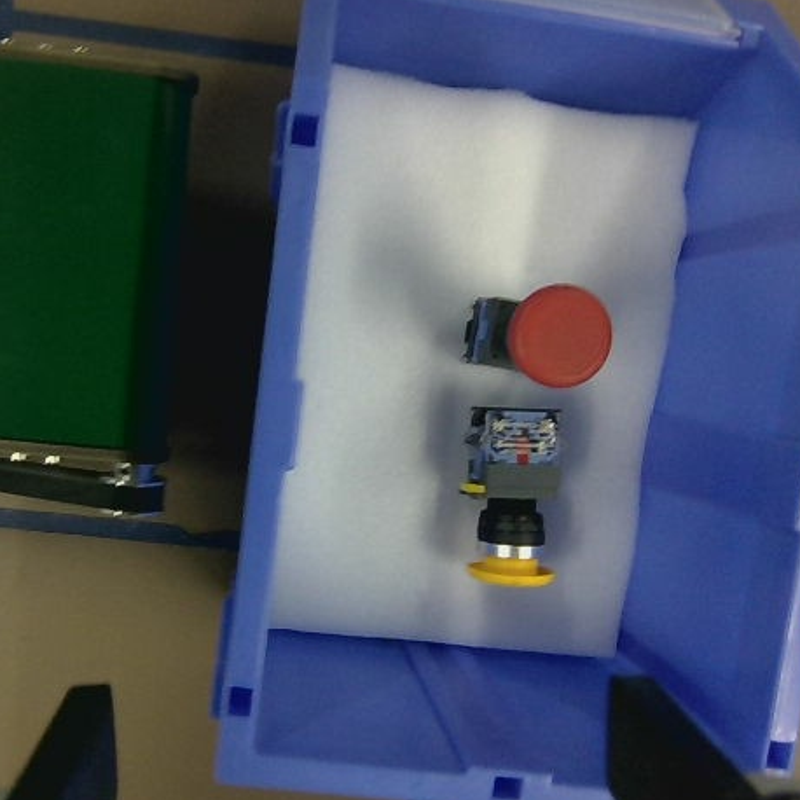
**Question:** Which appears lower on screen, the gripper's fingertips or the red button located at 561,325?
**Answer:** the gripper's fingertips

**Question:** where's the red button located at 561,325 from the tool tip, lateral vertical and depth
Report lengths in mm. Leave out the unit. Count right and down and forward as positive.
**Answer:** 86, -71, 149

